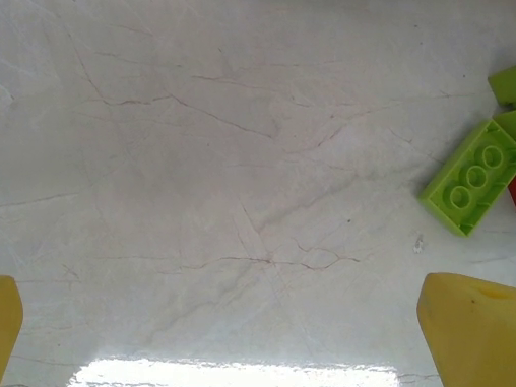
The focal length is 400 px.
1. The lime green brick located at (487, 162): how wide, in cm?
Close to 3.4 centimetres.
